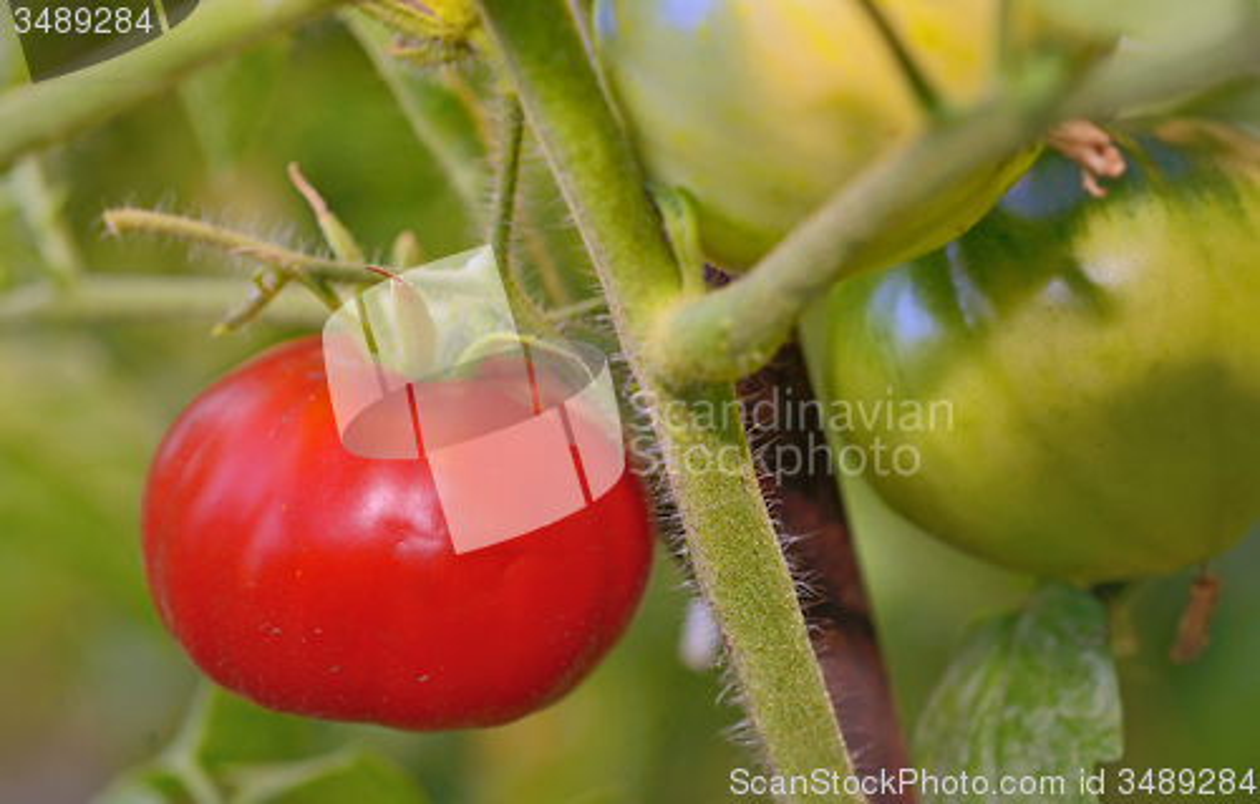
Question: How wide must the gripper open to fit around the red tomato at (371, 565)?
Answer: 6.7 cm.

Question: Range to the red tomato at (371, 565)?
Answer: 22.4 cm.

